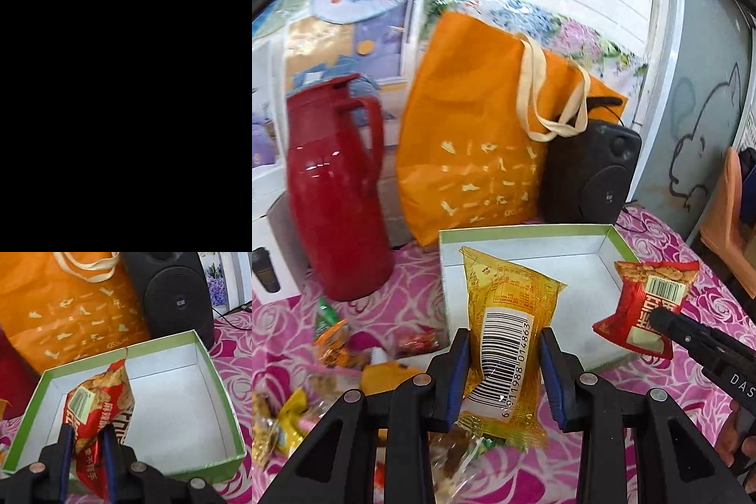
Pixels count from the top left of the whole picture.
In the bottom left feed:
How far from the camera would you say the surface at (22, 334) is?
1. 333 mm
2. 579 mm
1

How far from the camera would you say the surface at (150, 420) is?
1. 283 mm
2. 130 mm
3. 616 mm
1

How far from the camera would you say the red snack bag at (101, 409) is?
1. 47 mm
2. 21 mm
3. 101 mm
3

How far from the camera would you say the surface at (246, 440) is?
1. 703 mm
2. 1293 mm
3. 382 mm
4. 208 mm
4

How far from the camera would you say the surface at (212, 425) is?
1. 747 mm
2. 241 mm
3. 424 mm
2

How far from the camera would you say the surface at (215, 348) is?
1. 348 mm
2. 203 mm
1

